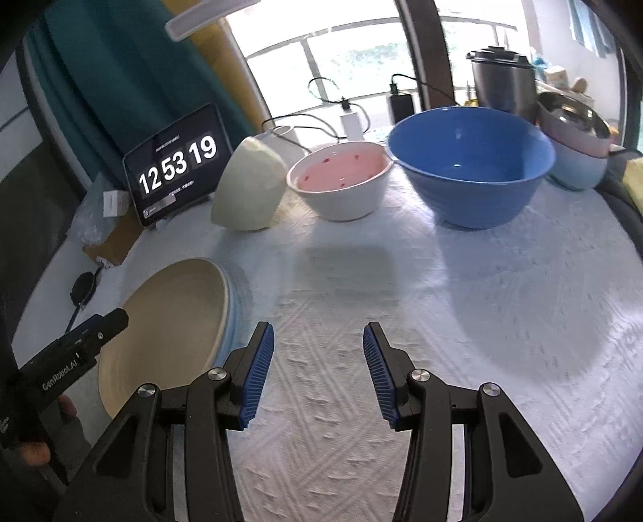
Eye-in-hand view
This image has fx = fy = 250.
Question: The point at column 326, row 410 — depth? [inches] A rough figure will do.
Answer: 6

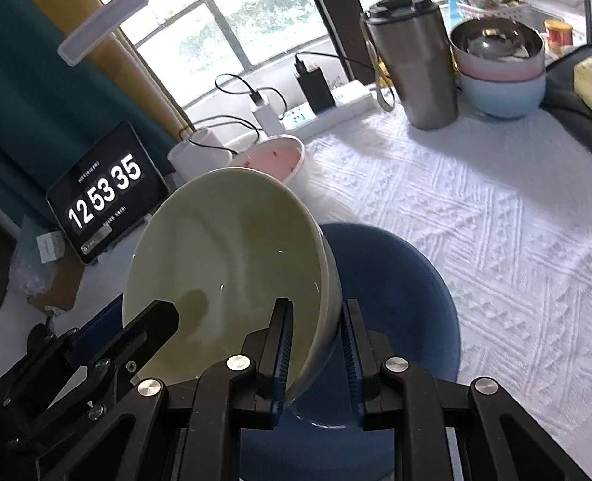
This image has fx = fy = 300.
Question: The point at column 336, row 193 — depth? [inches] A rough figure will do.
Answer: 13

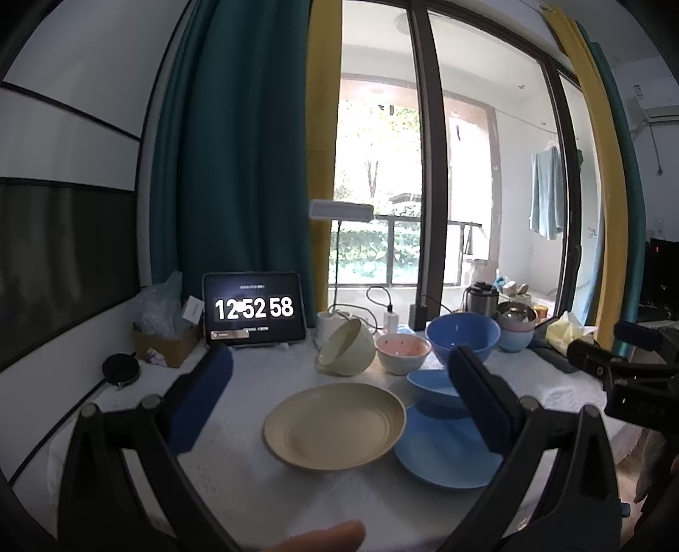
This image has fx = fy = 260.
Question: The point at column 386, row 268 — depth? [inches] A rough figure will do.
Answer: 91

